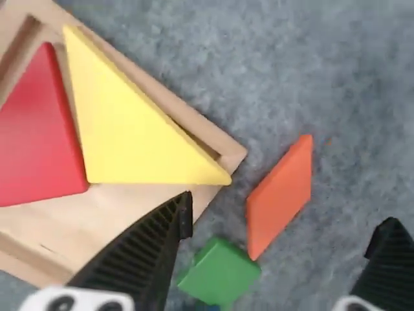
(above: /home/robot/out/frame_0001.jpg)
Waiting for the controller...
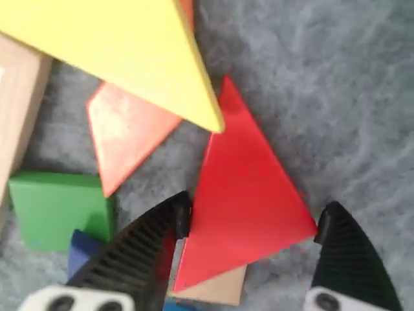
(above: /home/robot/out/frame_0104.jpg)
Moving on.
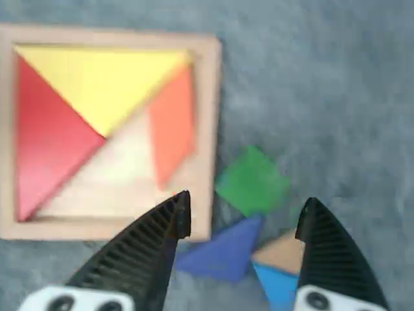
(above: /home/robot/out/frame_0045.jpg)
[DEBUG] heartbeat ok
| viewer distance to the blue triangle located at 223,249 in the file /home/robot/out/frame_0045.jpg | 7.1 in. |
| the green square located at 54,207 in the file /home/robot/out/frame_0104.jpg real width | 1.5 in. |
